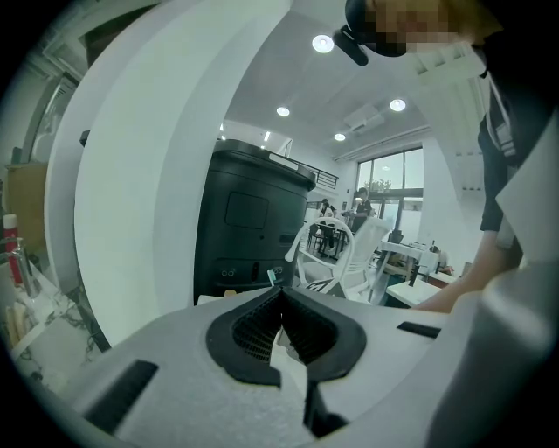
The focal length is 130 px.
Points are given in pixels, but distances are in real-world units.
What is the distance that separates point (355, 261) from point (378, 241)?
244 millimetres

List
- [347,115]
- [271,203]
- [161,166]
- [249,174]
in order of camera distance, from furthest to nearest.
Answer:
[347,115] > [271,203] > [249,174] > [161,166]

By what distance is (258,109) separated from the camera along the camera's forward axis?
407.1 cm

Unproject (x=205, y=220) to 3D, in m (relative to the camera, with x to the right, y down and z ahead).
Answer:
(-0.262, -0.008, 0.431)

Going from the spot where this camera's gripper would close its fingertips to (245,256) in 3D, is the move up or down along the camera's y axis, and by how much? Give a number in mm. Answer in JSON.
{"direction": "down", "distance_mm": 84}

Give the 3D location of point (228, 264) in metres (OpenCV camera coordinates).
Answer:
(-0.198, 0.164, 0.478)

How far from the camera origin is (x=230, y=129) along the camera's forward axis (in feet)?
15.53

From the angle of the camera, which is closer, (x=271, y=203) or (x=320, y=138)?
(x=271, y=203)

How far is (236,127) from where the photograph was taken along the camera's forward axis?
4.76m

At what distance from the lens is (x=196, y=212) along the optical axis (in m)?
0.33

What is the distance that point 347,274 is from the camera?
28.44 inches

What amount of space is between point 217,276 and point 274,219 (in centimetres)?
32.8

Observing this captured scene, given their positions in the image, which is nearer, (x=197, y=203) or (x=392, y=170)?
(x=197, y=203)

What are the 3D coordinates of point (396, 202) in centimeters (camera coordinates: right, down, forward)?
(438.0, -74.5, 396.4)

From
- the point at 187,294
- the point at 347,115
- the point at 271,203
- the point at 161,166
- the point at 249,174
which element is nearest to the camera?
the point at 161,166

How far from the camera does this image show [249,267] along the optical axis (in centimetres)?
52.0

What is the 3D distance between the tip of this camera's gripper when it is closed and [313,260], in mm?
734

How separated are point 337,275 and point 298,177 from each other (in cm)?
57.9

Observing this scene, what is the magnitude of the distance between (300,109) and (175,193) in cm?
562.3

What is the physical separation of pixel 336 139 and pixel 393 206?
3645 mm

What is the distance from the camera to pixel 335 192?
6.28 m

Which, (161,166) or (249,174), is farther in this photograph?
(249,174)

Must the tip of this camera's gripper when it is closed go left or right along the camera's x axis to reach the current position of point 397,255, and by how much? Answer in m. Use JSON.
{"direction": "right", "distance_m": 3.600}

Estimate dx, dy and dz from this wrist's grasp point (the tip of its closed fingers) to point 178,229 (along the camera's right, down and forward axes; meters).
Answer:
(-0.216, -0.038, 0.123)

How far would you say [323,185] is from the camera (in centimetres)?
616.5

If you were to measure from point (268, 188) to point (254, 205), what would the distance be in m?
0.09

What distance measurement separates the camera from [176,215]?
216 mm
